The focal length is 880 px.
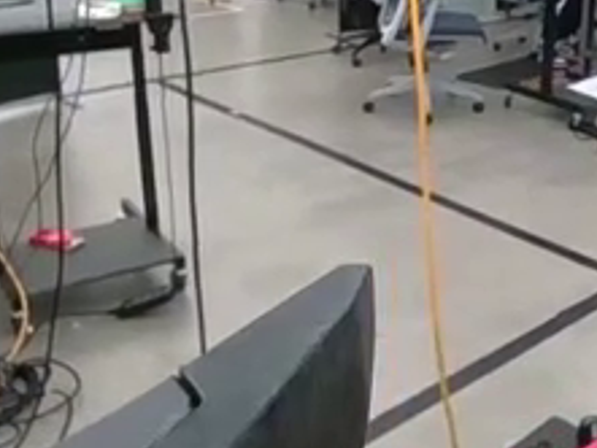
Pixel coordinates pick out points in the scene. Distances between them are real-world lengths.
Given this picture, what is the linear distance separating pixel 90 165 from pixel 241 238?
790 mm

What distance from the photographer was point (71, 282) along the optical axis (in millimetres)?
2849

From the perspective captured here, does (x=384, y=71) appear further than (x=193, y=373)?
Yes

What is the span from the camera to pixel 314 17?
6262 mm

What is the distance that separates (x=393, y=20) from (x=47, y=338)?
2418 millimetres

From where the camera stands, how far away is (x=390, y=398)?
2.462 meters

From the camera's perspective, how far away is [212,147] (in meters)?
4.211

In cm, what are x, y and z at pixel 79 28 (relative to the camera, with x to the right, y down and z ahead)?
(-57.2, -53.1, 247.6)

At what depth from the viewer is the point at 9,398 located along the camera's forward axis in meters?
2.473

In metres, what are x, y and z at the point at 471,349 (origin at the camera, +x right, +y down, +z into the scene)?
(0.517, 0.375, 2.610)

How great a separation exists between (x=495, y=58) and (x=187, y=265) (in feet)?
8.549

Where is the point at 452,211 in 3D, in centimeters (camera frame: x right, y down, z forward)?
(61.1, -4.7, 344.4)

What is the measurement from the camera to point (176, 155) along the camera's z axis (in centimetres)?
406.9

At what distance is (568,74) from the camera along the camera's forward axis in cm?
453.7

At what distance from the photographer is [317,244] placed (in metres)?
3.291

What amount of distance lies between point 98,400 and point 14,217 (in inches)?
35.77

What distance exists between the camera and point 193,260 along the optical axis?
3071mm

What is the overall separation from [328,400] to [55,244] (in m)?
3.032

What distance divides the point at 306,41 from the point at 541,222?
9.188 feet
